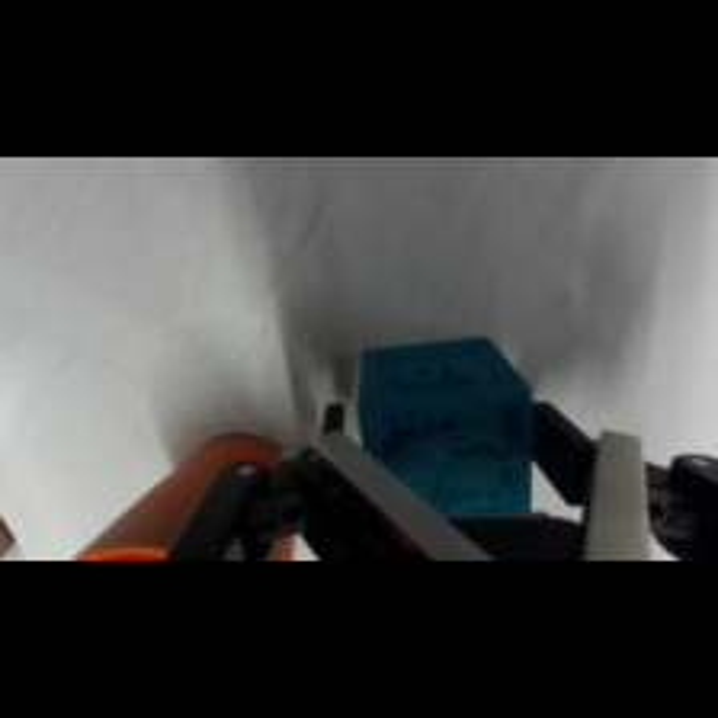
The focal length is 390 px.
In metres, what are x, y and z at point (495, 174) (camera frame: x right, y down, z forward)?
(0.050, -0.070, 0.143)

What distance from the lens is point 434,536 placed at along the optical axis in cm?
7.4

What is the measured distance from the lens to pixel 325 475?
0.342ft

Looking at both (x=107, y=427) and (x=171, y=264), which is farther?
(x=107, y=427)

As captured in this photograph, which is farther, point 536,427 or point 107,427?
point 107,427

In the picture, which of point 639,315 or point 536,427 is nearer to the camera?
point 536,427

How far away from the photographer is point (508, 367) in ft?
0.443

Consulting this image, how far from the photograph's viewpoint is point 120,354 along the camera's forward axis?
0.172 meters

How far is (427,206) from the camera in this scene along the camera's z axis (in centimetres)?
14.7

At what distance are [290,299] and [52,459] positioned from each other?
0.147 metres

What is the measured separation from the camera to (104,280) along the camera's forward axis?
162 mm

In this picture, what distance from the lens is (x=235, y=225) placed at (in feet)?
0.501

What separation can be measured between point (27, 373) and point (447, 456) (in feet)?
0.620

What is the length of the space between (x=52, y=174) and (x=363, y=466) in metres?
0.164

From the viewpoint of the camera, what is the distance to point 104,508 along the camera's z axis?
0.199 meters

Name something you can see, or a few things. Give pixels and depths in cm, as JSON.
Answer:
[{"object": "cube", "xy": [443, 424], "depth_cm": 12.4}]

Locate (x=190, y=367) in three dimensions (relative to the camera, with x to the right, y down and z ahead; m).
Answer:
(-0.075, 0.001, 0.172)

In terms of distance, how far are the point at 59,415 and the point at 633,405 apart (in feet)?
0.855
